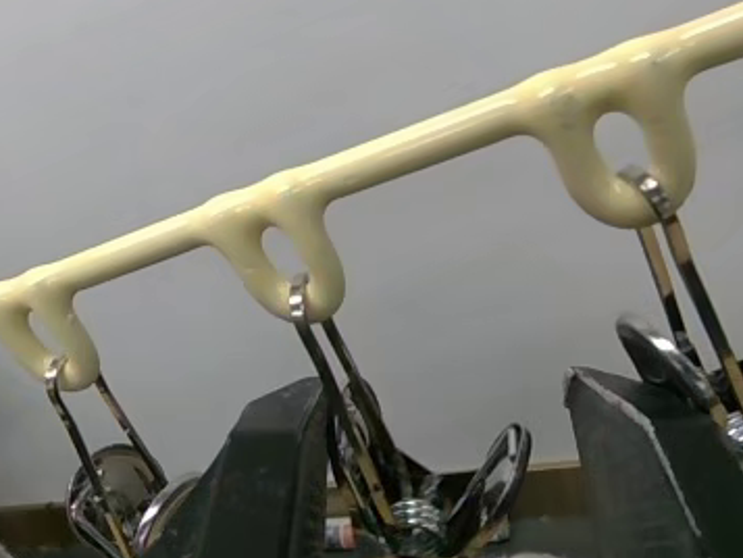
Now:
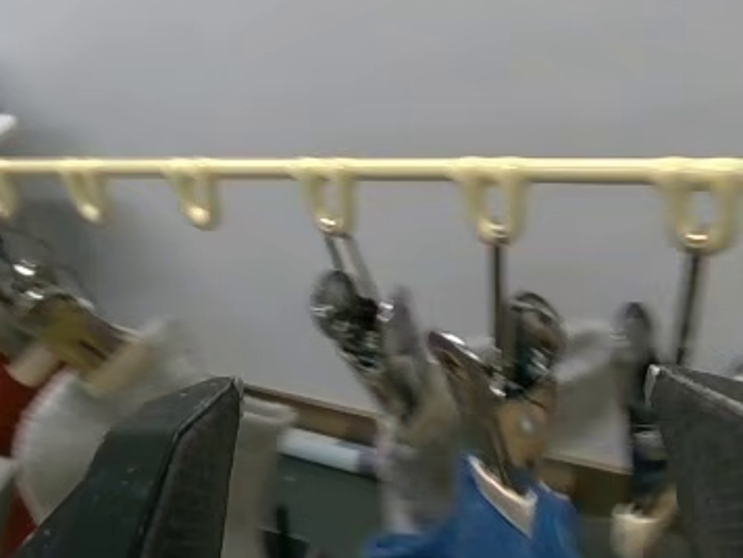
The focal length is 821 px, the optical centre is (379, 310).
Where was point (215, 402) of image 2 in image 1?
on the gripper
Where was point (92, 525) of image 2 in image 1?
on the gripper
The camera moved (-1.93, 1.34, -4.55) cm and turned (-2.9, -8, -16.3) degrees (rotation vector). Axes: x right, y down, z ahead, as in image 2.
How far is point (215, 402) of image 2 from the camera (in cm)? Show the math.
Same point in image 1: it moves with the camera, so can't triangulate
Depth ≈ 9.5 cm
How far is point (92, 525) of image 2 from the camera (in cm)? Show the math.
Same point in image 1: it moves with the camera, so can't triangulate
Depth ≈ 6.9 cm
